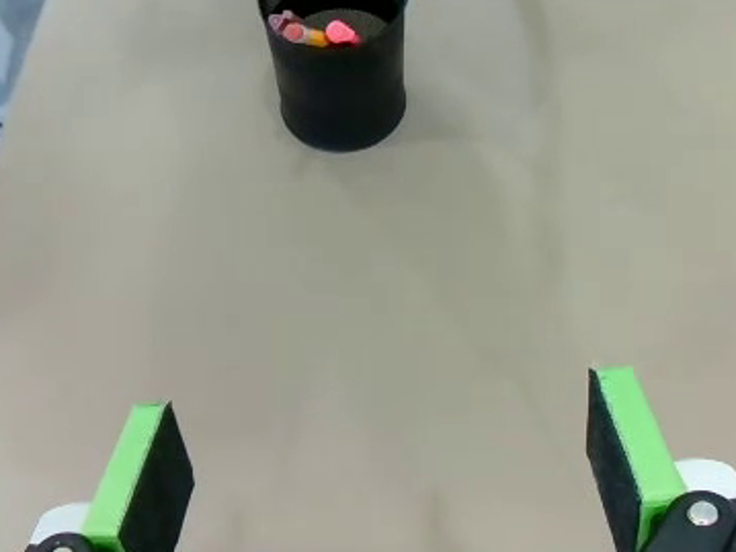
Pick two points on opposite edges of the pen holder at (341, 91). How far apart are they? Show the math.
Actual span: about 7.2 cm
Edge pixels: (271, 47), (402, 47)
Span in pixels = 402 - 271 = 131 px
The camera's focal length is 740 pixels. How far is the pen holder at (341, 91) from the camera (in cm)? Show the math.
Depth = focal length * actual span / span in pixels = 740 * 7.2 / 131 = 40.7 cm
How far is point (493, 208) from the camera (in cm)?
44.1
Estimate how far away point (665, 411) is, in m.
0.38
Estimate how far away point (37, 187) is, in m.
0.46
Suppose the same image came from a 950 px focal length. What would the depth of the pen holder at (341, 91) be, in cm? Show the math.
Depth = focal length * actual span / span in pixels = 950 * 7.2 / 131 = 52.2 cm
